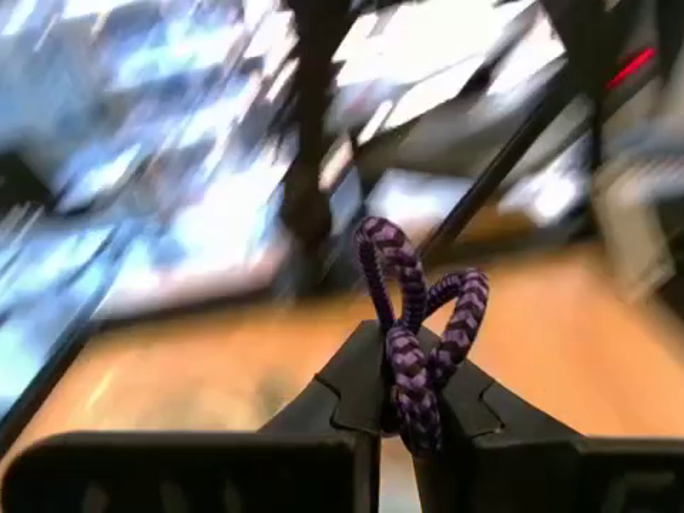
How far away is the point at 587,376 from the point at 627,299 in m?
0.143

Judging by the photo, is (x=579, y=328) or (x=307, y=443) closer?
(x=307, y=443)

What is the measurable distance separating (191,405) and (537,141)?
1.717 ft

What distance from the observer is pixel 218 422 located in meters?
0.502

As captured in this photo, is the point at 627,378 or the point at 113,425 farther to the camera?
the point at 113,425

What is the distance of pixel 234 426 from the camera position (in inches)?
19.22

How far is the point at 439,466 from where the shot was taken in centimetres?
7.0

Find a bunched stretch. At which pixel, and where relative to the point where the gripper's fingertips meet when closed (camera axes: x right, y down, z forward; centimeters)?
(405, 388), offset (-0.1, 0.1, -3.5)

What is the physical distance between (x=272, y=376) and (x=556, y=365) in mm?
313

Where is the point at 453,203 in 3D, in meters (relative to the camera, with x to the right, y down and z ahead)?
(0.139, -0.067, 0.575)

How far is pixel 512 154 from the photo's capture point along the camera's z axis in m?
0.550

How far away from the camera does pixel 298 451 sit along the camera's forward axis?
3.5 centimetres

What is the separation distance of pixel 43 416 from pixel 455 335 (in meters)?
0.667

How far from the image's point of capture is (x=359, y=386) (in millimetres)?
71

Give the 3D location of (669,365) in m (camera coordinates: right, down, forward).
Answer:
(0.311, 0.104, 0.431)

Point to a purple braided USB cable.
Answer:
(415,308)

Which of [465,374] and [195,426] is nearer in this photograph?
[465,374]

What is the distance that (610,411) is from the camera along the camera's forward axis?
400 mm

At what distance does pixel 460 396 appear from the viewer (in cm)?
6.9
